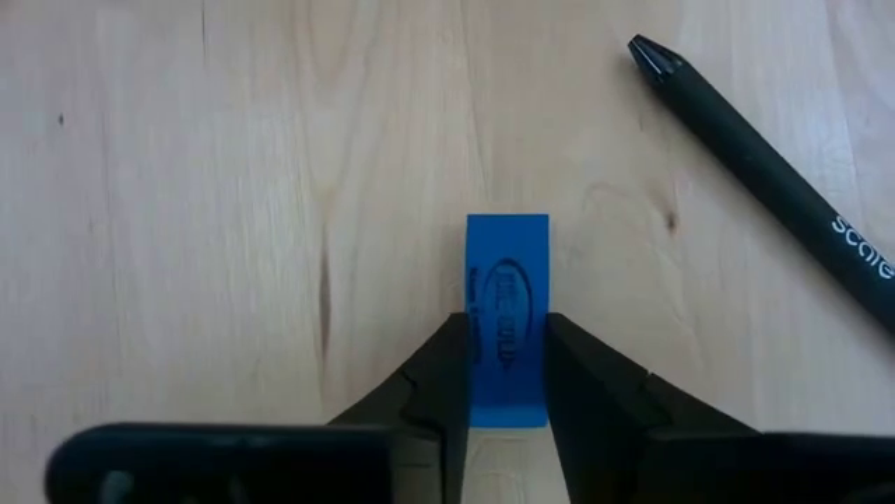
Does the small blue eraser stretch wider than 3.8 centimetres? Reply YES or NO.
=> NO
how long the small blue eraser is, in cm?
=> 4.5 centimetres
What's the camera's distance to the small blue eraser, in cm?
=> 9.8 centimetres
